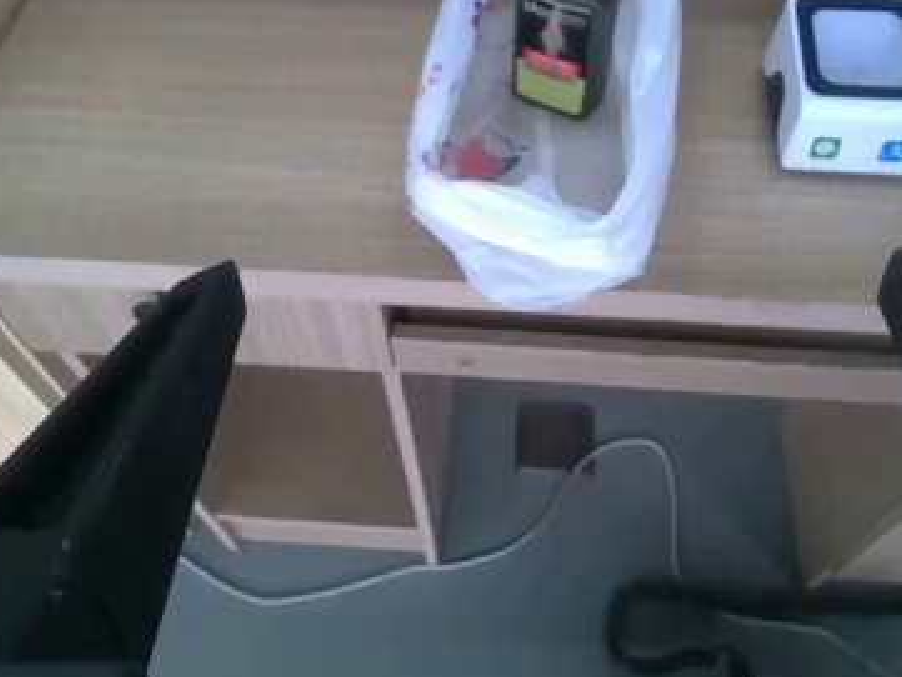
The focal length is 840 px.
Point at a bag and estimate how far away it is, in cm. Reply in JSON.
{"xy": [513, 208], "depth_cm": 44.1}
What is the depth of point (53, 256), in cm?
52.2
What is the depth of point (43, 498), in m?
0.088
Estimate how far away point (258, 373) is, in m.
1.150
